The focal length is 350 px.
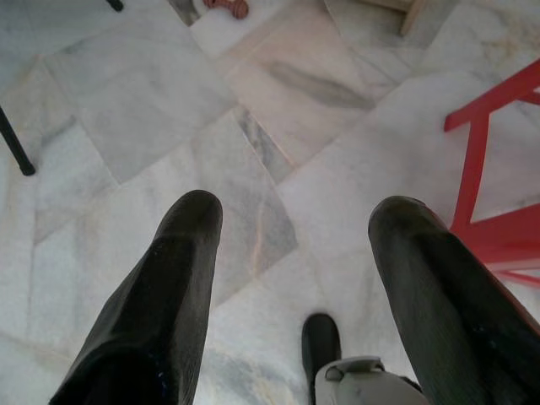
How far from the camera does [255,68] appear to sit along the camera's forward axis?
2.603 ft

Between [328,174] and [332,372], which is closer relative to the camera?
[332,372]

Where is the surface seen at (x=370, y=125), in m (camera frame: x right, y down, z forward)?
(0.221, -0.166, 0.747)

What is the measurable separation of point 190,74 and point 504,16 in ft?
2.52

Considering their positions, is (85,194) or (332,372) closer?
(332,372)

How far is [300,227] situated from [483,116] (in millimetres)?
390

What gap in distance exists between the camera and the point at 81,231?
2.418 feet

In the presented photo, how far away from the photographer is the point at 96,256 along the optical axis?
72.3cm

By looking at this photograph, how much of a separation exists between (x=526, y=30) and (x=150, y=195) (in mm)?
955

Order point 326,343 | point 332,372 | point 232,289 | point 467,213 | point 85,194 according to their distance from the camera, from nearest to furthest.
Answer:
point 332,372 → point 467,213 → point 326,343 → point 232,289 → point 85,194

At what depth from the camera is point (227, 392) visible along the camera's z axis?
2.133 ft

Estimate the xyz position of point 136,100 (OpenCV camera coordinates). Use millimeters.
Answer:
(-315, -237, 808)

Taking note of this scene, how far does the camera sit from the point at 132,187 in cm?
75.2

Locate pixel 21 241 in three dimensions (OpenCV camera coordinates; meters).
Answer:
(-0.538, 0.089, 0.741)

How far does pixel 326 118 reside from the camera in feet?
2.48

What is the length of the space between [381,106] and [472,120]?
188 millimetres

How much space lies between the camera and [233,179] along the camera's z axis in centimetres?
74.0

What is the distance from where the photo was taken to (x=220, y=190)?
0.74 m

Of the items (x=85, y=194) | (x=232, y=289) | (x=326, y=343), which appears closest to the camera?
(x=326, y=343)

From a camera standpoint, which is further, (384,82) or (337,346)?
(384,82)

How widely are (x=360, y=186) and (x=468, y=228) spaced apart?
233mm

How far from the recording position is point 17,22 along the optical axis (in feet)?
2.90

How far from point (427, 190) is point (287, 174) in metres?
0.29
